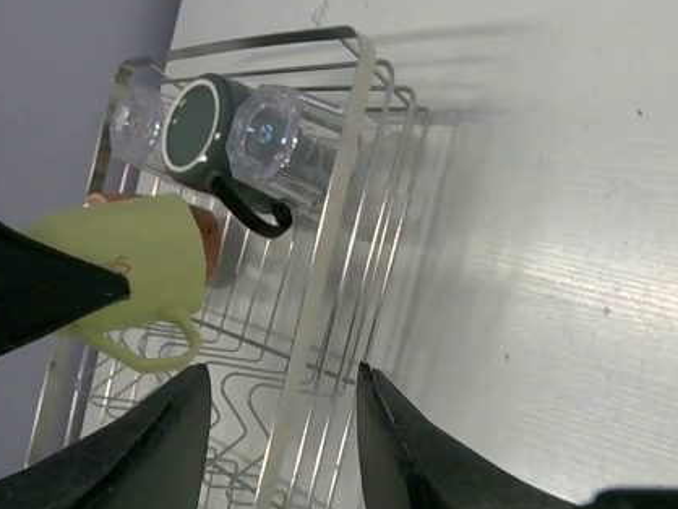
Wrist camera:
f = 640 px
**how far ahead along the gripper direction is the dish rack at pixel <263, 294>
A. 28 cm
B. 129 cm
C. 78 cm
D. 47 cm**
A

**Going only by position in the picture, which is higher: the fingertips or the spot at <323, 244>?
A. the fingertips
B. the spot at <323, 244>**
B

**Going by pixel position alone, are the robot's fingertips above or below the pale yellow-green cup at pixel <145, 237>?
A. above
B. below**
B

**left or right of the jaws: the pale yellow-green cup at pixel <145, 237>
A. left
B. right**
A

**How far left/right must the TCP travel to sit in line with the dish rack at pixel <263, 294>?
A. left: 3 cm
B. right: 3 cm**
A

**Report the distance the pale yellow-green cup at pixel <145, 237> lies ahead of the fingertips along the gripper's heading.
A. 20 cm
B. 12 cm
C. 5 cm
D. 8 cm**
A

